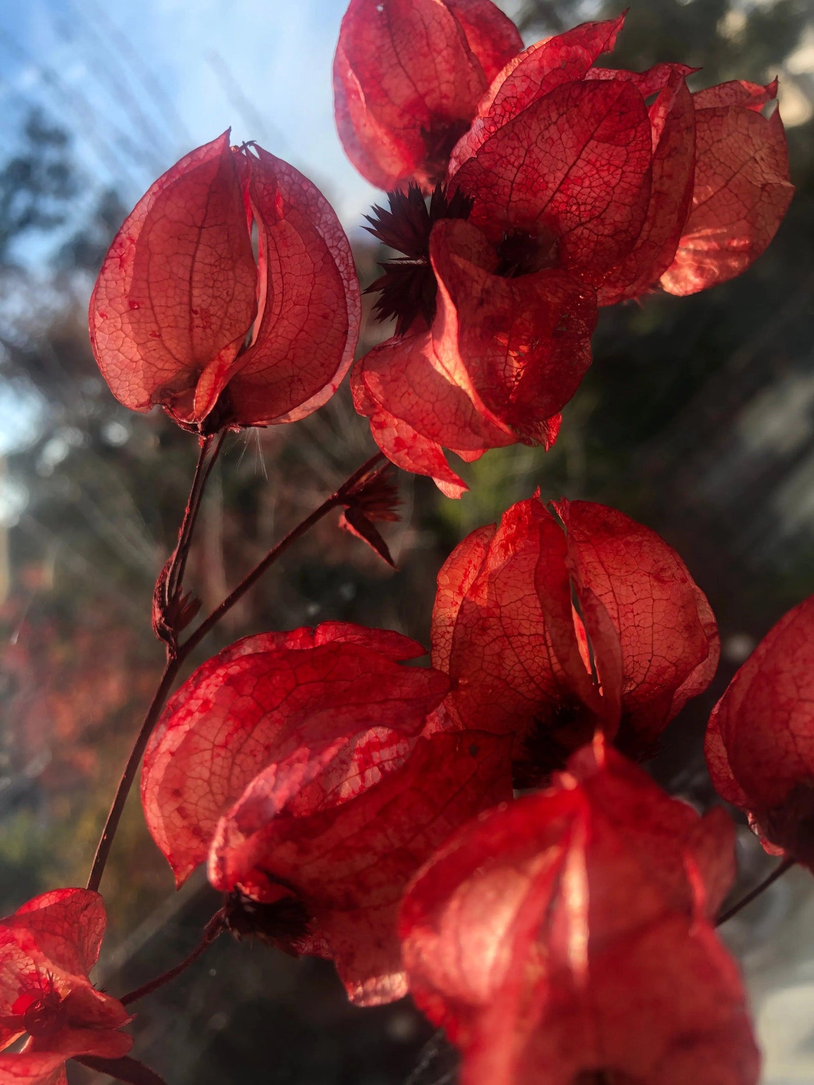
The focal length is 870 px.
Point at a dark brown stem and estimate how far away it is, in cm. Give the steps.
Position in the image: (192, 644)
Opposite edges: (88, 885), (378, 453)
Apparent size = √((378 − 88)² + (885 − 453)²) = 520 px
True size ≈ 7.0 cm
Distance from the camera = focal length × true size ÷ apparent size = 870 × 7.0 ÷ 520 = 11.7 cm
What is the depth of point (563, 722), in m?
0.097
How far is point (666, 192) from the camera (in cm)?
9.7
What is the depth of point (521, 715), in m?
0.097
